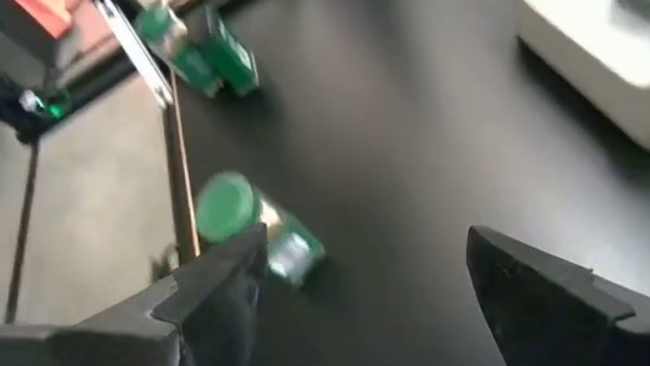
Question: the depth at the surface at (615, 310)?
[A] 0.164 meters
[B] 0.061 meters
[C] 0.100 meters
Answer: B

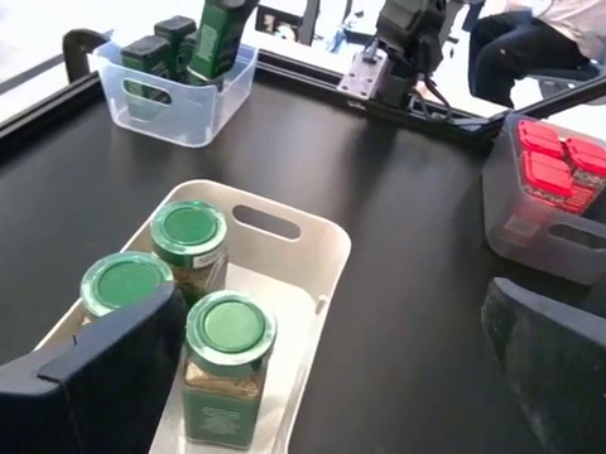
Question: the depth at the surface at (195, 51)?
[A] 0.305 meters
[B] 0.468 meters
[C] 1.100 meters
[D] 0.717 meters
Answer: B

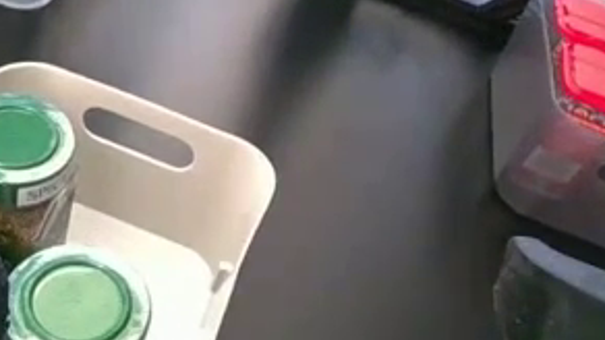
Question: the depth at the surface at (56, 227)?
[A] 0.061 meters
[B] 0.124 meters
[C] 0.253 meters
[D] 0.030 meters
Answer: C

